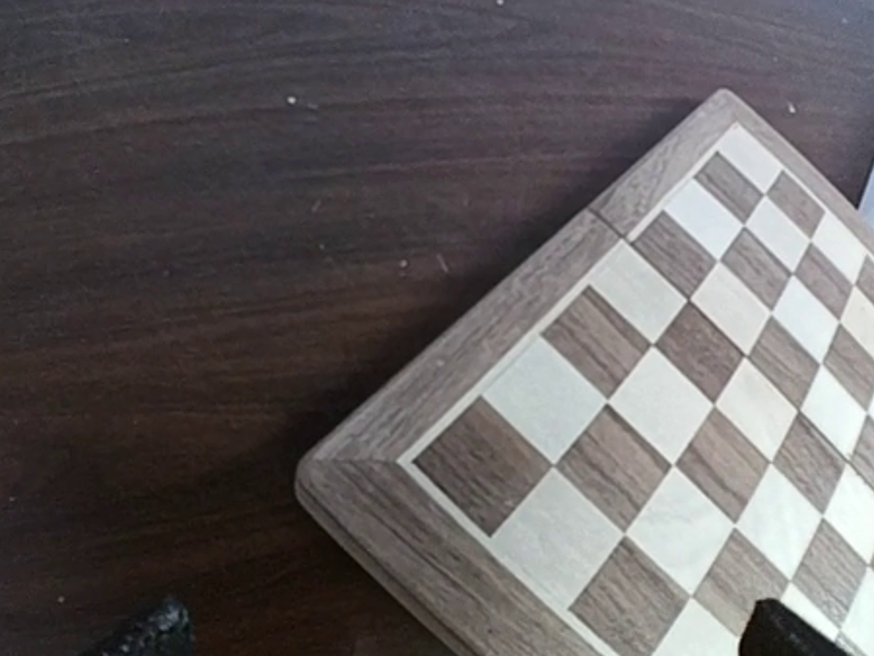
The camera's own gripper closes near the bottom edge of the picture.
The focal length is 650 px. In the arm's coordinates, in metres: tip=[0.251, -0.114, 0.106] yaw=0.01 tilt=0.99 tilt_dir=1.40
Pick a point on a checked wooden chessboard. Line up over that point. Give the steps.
Checked wooden chessboard: at (713, 408)
Spot straight below the gripper: (381, 651)
Gap right in the image ≈ 0.108 m
Gap up in the image ≈ 0.078 m
Image right, in the arm's axes = (cos(yaw), sin(yaw)) = (cos(0.01), sin(0.01)) = (1.000, 0.010)
Image up, in the arm's axes = (-sin(yaw), cos(yaw)) = (-0.010, 1.000)
Move = gap right · image right + gap up · image up = 0.108 · (1.000, 0.010) + 0.078 · (-0.010, 1.000) = (0.107, 0.079) m
Goal = tip + move = (0.251, -0.114) + (0.107, 0.079) = (0.358, -0.035) m
Length of the move = √(0.107² + 0.079²) = 0.133 m
Lined up already (within 0.02 m)? 0.133 ≥ 0.02, so no
